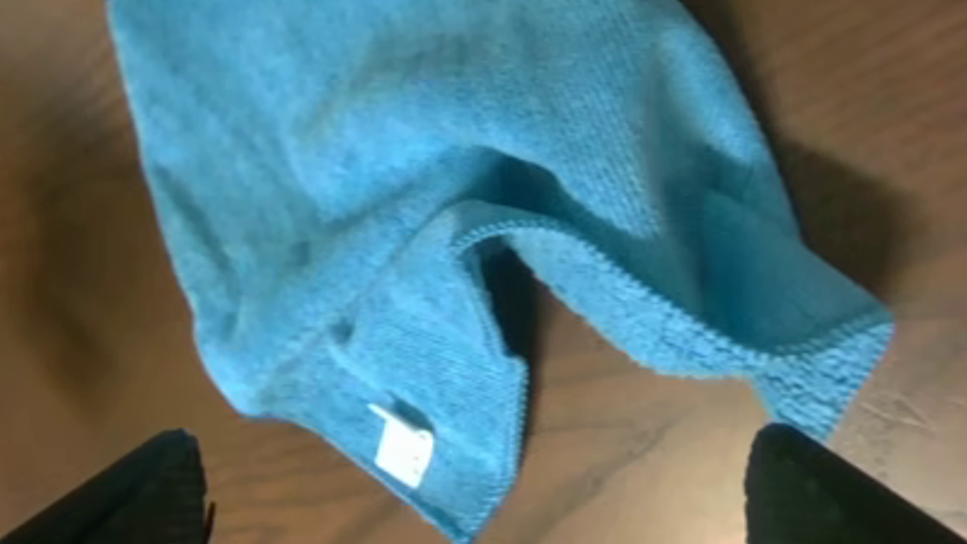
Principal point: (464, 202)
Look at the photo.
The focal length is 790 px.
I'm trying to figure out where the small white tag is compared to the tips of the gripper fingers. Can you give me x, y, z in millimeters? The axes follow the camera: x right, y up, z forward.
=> (-21, -57, 188)
